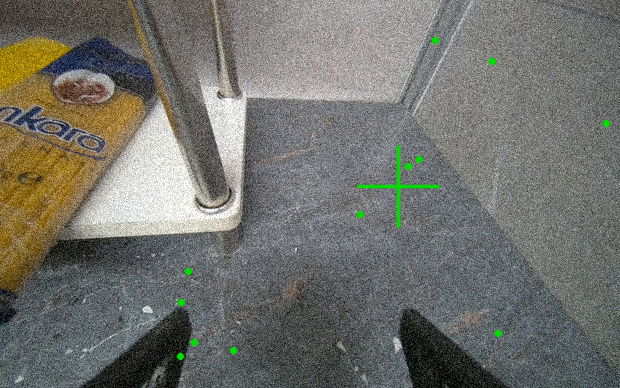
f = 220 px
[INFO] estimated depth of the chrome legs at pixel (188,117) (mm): 112
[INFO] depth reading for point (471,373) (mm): 61
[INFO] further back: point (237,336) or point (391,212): point (391,212)
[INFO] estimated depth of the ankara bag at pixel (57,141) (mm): 155
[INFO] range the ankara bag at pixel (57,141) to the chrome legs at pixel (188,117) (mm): 123
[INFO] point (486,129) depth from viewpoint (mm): 343
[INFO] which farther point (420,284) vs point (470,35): point (470,35)
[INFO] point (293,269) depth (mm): 213
